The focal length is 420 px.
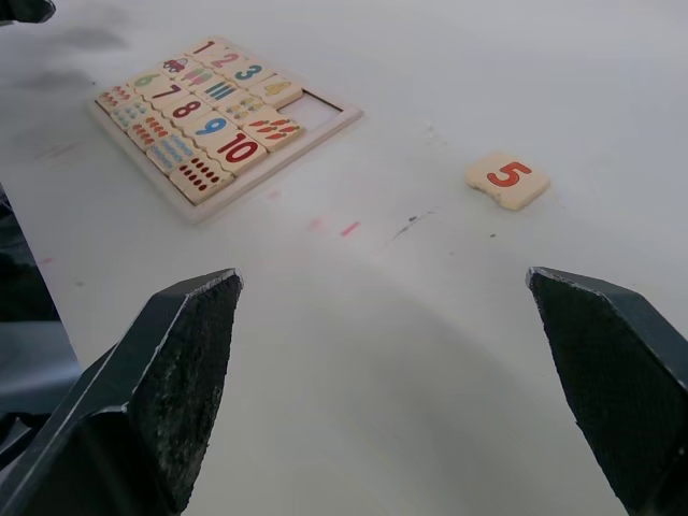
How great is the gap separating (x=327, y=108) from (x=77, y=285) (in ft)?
0.598

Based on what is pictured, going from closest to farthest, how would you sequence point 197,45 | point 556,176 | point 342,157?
point 556,176, point 342,157, point 197,45

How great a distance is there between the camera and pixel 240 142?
10.37 inches

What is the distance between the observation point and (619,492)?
69 mm

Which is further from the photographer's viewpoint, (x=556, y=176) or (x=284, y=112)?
(x=284, y=112)

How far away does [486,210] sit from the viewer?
0.202 meters

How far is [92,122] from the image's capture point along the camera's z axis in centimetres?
32.3

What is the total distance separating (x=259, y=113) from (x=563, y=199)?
0.195 metres

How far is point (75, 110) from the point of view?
340 millimetres

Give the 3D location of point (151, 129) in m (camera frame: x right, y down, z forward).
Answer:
(-0.135, -0.088, 0.293)

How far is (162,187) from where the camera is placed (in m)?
0.253

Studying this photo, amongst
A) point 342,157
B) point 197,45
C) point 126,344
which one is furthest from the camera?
point 197,45

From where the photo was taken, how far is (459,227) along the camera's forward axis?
0.650 ft

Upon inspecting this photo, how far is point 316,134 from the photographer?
10.24 inches

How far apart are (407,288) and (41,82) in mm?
409

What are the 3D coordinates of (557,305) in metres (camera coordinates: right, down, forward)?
(0.046, 0.011, 0.089)

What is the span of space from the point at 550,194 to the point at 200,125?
0.224m

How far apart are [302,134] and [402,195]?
0.277 feet

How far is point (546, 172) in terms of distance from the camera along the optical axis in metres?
0.209

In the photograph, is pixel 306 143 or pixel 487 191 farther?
pixel 306 143

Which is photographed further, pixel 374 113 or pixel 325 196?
pixel 374 113

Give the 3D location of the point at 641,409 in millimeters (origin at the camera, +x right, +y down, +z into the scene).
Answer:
(47, 24, 64)

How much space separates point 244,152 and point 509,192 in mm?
155
